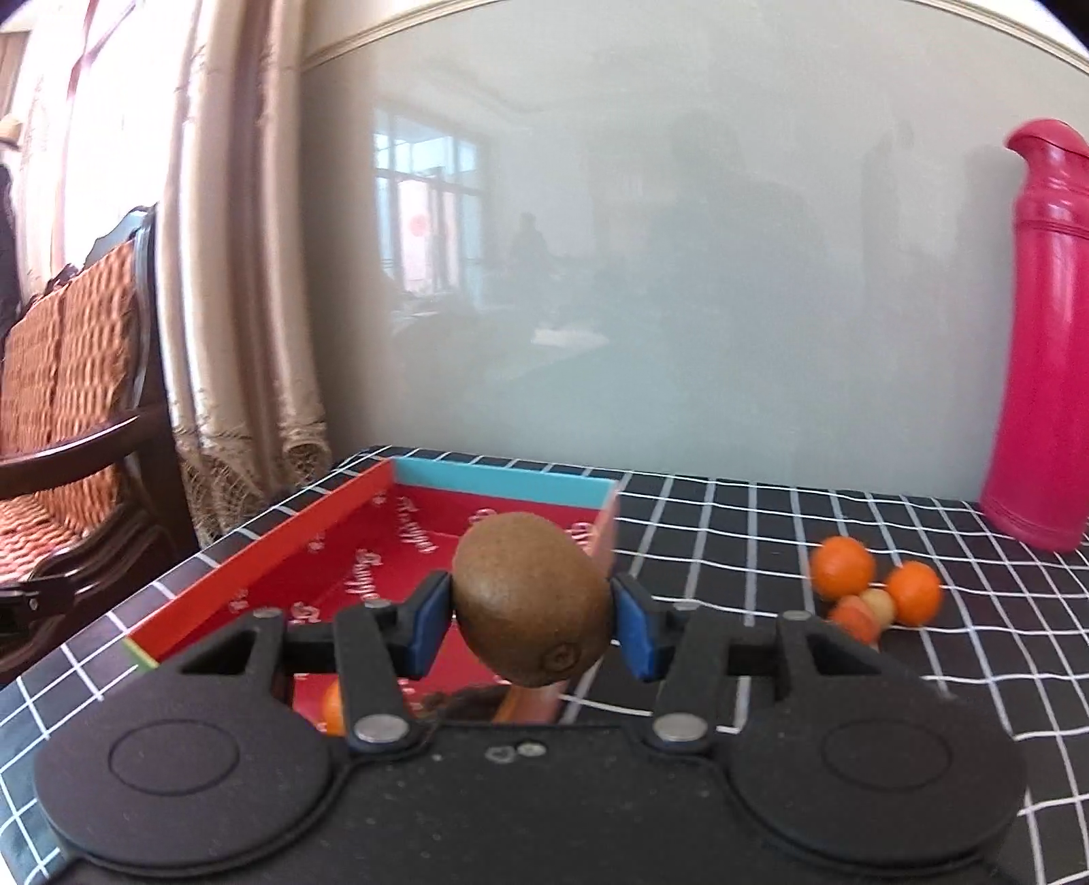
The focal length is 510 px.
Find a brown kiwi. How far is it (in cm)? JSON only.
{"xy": [531, 597], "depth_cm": 11.5}
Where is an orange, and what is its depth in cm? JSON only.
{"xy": [841, 566], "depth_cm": 25.4}
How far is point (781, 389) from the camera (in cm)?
44.6
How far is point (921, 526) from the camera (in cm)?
34.0
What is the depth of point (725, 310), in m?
0.444
